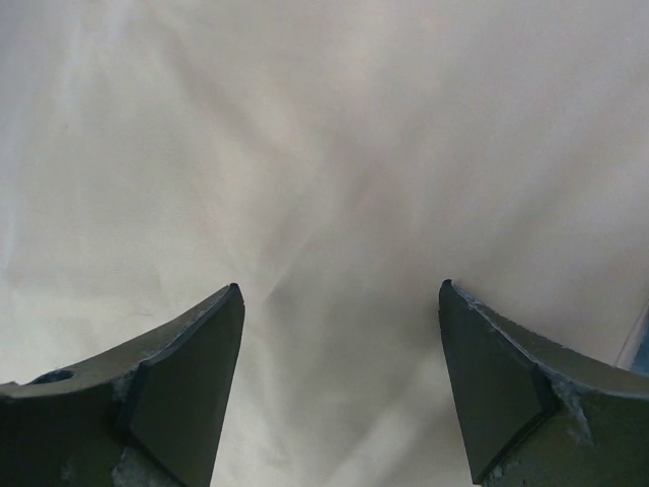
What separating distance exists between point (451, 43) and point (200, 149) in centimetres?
10.6

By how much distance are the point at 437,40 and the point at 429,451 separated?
0.15 m

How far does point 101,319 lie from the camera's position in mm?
192

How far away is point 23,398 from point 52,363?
0.576 feet

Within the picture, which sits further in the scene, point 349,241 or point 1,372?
point 1,372

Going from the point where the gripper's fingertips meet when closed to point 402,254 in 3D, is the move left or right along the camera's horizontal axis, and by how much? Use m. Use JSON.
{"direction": "right", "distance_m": 0.023}

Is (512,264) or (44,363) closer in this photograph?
(512,264)

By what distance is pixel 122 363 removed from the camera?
0.276 feet

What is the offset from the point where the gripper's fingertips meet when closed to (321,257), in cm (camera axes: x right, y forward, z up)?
(-0.6, 1.7, 1.2)

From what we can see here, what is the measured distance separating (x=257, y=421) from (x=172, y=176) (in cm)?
10.5

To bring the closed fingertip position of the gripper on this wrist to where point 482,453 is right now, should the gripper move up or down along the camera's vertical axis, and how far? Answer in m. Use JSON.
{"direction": "down", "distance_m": 0.032}

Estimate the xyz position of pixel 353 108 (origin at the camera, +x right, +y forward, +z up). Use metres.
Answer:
(0.011, 0.166, 0.051)

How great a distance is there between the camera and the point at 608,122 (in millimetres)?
141

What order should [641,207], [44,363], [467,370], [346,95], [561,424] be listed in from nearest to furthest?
[561,424] < [467,370] < [641,207] < [346,95] < [44,363]

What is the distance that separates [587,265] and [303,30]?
13.6 centimetres

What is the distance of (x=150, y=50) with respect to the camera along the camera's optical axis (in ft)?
0.63

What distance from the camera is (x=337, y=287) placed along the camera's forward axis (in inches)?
6.45

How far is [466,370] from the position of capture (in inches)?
4.42

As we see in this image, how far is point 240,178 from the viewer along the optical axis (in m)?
0.18

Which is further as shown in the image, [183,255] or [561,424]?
[183,255]

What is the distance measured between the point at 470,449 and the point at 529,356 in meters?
0.04

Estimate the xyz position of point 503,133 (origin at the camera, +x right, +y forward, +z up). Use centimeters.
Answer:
(6.3, 15.0, 3.9)

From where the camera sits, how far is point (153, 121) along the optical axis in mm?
190

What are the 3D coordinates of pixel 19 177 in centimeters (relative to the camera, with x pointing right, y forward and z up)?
(-14.1, 20.8, 3.1)

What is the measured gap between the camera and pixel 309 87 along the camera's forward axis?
171 millimetres

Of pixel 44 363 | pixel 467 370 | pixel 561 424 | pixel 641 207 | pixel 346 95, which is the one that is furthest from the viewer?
pixel 44 363

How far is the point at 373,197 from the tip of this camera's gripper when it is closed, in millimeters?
39
